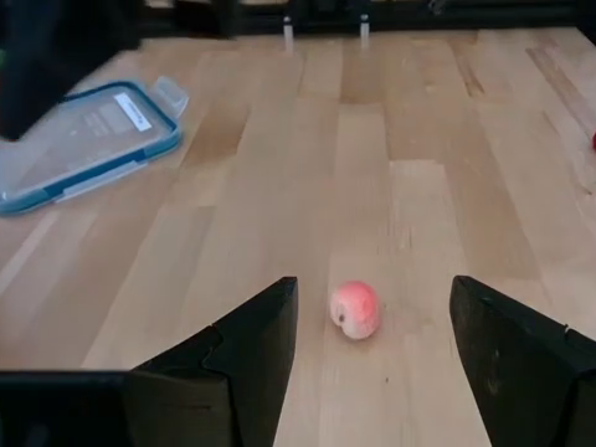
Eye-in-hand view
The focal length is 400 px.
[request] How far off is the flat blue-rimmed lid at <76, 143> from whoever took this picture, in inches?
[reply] Roughly 16.1 in.
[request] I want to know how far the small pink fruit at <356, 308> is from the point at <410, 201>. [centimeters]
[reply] Roughly 12.3 cm.
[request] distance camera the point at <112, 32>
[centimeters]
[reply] Roughly 19.8 cm.
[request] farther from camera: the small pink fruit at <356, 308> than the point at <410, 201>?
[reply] Nope.
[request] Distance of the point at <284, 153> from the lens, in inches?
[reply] Roughly 14.7 in.
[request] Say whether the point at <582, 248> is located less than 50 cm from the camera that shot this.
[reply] Yep.
